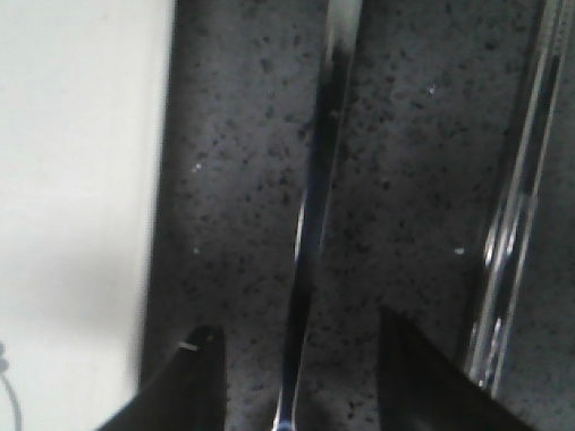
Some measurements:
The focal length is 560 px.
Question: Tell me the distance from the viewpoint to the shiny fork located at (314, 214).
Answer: 15 centimeters.

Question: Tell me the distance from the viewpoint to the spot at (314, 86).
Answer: 14 centimeters.

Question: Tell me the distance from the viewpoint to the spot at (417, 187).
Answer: 15 centimeters.

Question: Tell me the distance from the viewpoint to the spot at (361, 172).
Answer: 14 centimeters.

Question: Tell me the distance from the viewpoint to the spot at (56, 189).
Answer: 14 centimeters.

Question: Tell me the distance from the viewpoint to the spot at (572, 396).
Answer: 16 centimeters.

